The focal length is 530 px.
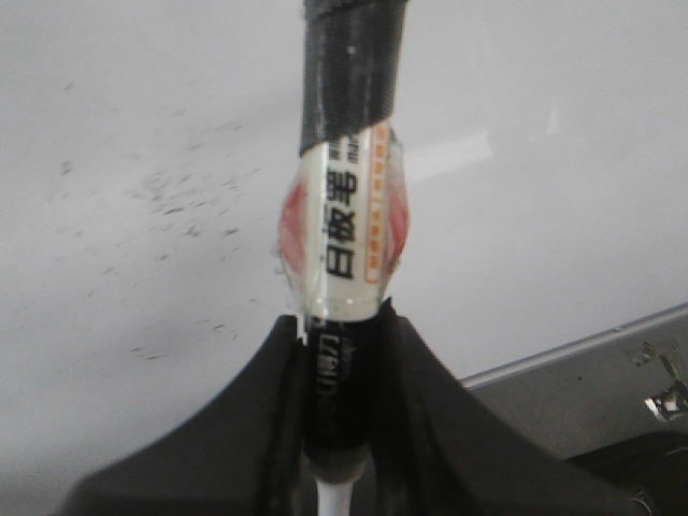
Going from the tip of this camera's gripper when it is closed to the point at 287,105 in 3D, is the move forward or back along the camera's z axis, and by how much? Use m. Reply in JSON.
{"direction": "forward", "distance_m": 0.119}

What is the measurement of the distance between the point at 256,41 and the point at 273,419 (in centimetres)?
17.8

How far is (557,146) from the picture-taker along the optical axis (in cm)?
27.8

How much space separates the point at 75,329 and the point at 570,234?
0.291m

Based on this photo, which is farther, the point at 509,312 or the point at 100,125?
the point at 509,312

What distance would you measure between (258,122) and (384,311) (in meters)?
0.150

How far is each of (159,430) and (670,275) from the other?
0.364 meters

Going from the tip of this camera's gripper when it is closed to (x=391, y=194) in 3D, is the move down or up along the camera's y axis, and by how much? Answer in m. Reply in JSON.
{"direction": "up", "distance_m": 0.041}

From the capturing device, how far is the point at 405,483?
7.1cm

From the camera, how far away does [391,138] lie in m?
0.104

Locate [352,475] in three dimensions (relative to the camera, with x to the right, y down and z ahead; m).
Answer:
(0.001, 0.048, 0.107)

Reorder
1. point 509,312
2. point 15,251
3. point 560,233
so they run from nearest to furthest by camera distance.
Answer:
point 15,251 < point 560,233 < point 509,312

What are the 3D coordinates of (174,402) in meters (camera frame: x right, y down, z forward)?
(-0.115, 0.112, 0.361)

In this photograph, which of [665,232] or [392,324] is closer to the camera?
[392,324]

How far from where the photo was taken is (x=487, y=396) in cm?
40.3

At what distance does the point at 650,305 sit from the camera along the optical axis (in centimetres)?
36.5

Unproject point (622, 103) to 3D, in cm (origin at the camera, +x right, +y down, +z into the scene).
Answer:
(14.0, -6.7, 26.8)

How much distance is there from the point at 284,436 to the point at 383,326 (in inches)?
1.65

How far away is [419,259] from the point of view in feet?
1.020

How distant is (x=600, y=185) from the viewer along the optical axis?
11.77 inches

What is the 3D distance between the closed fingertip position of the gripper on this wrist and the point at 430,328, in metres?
0.243

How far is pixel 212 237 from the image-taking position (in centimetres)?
27.7

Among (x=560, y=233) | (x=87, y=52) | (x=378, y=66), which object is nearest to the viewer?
(x=378, y=66)

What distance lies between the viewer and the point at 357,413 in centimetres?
10.4

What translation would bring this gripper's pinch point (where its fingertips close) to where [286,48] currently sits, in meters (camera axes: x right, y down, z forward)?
(-0.024, -0.110, 0.102)

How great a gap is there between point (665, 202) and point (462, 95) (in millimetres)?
156

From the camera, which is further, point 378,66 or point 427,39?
point 427,39
